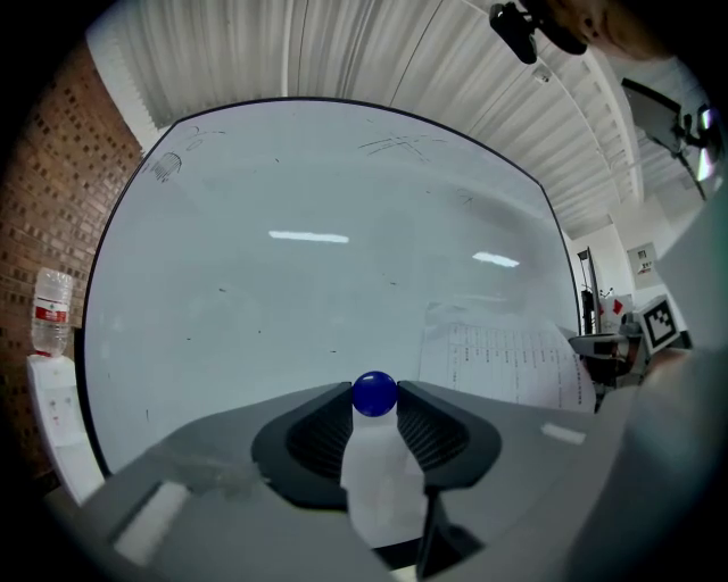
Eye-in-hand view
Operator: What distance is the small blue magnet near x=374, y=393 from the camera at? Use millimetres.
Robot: 98 millimetres.
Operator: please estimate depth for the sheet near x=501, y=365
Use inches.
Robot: 7.7 inches.
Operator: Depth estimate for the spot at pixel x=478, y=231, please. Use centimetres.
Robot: 23.3 centimetres.
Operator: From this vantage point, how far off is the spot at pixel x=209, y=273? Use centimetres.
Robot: 13.7 centimetres.
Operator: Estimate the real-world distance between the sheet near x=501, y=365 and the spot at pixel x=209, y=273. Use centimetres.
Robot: 37.3 centimetres.
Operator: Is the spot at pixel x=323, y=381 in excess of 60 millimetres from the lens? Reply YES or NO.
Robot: YES.
